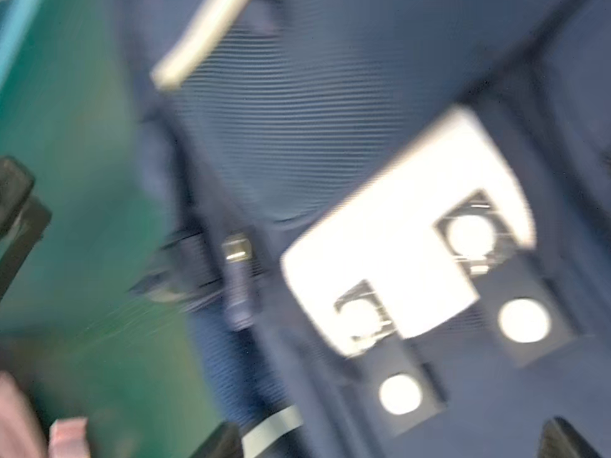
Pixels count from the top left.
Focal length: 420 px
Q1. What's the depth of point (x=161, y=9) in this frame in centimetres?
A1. 21.6 cm

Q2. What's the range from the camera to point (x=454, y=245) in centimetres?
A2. 15.7 cm

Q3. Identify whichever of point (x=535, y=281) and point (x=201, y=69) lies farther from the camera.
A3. point (x=201, y=69)

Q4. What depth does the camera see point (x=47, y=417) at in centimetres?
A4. 49.3 cm

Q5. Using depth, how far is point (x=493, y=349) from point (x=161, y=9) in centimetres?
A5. 20.8 cm

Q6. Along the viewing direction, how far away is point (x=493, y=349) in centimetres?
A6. 15.0 cm

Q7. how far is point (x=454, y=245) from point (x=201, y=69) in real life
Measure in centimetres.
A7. 14.1 cm

